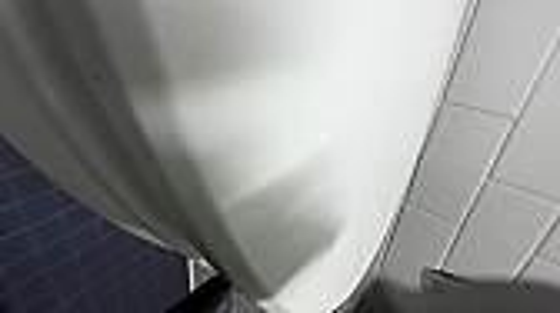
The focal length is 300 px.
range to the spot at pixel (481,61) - 348 millimeters.
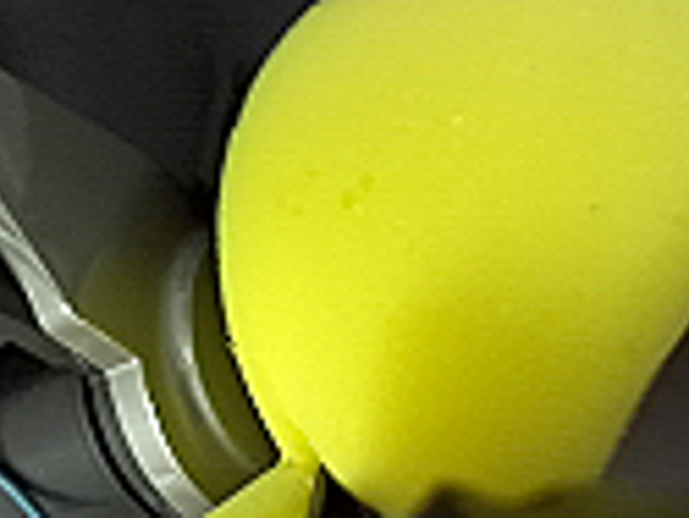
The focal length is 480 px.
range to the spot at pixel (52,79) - 304 millimeters.
